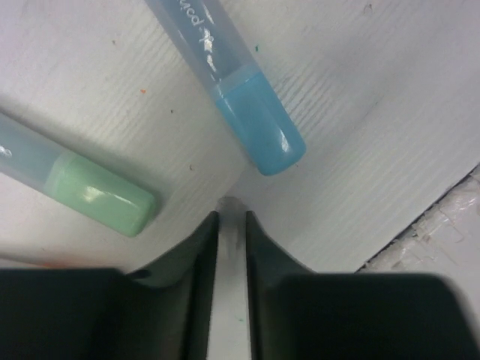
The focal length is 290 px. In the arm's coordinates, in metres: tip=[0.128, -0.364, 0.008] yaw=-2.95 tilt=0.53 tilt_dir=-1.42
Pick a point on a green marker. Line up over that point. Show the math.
Green marker: at (32, 159)
Where the gripper would land: (228, 226)
Error right in the image ≈ -0.082 m
Error up in the image ≈ 0.039 m
Image right, in the arm's axes = (cos(yaw), sin(yaw)) = (cos(-2.95), sin(-2.95)) = (-0.982, -0.190)
Image up, in the arm's axes = (-sin(yaw), cos(yaw)) = (0.190, -0.982)
Move = error right × image right + error up × image up = -0.082 × (-0.982, -0.190) + 0.039 × (0.190, -0.982) = (0.088, -0.023) m
Target = tip + move = (0.128, -0.364) + (0.088, -0.023) = (0.216, -0.387) m
Length of the move = √(0.088² + (-0.023)²) = 0.091 m
Lined up to begin with (within 0.02 m)? 0.091 ≥ 0.02, so no
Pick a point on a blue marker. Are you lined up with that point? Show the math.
Blue marker: at (199, 25)
Where the gripper would land: (228, 226)
Error right in the image ≈ -0.010 m
Error up in the image ≈ 0.091 m
Image right, in the arm's axes = (cos(yaw), sin(yaw)) = (cos(-2.95), sin(-2.95)) = (-0.982, -0.190)
Image up, in the arm's axes = (-sin(yaw), cos(yaw)) = (0.190, -0.982)
Move = error right × image right + error up × image up = -0.010 × (-0.982, -0.190) + 0.091 × (0.190, -0.982) = (0.027, -0.087) m
Target = tip + move = (0.128, -0.364) + (0.027, -0.087) = (0.155, -0.451) m
Length of the move = √(0.027² + (-0.087)²) = 0.091 m
Lined up (within 0.02 m)? 0.091 ≥ 0.02, so no
